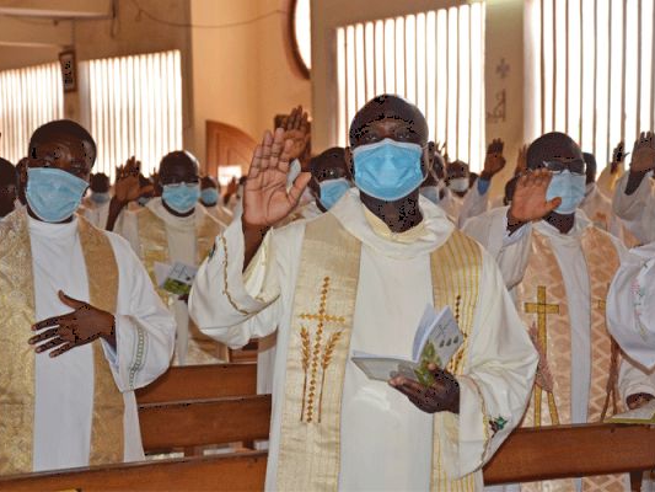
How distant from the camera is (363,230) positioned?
3.53m

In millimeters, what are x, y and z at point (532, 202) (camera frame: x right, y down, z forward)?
(748, -159, 4547)

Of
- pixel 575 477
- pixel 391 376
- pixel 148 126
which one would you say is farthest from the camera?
pixel 148 126

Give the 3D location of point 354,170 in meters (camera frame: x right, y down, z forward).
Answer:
(0.08, -0.22, 3.56)

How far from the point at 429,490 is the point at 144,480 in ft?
3.16

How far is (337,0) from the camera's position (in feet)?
62.5

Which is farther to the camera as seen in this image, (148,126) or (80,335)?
(148,126)

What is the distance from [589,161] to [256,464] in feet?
22.8

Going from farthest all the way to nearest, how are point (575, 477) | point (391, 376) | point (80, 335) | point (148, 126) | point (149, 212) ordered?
point (148, 126) > point (149, 212) > point (575, 477) > point (80, 335) > point (391, 376)

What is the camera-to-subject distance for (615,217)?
10.5 meters

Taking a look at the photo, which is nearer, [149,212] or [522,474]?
[522,474]

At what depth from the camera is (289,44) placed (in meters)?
21.5

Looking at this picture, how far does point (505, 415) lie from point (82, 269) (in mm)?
1829

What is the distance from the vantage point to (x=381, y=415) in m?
3.40

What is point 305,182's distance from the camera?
10.8 ft

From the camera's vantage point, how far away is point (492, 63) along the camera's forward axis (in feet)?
53.6

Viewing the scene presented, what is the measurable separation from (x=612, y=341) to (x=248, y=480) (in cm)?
218

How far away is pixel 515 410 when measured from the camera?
11.4ft

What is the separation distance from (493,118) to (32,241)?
12323 millimetres

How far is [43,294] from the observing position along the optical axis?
4522 millimetres

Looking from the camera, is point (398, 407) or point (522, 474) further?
point (522, 474)

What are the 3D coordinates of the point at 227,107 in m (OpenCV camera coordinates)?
(-1.76, -2.44, 21.99)

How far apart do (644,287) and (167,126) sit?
63.2 feet
